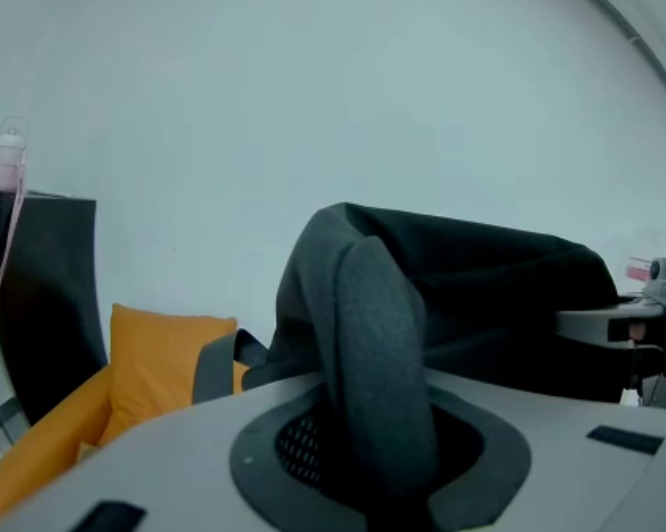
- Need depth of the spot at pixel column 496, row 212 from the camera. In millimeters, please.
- 662 millimeters from the camera.
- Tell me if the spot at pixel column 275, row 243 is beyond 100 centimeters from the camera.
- no
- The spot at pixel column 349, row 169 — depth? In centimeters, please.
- About 62.4 centimeters from the camera.
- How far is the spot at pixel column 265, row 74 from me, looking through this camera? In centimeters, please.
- I'd say 56.0 centimeters.
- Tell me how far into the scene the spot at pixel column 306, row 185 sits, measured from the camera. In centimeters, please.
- 62.9 centimeters, roughly.
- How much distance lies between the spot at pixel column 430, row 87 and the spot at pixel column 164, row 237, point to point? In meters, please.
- roughly 0.918 meters
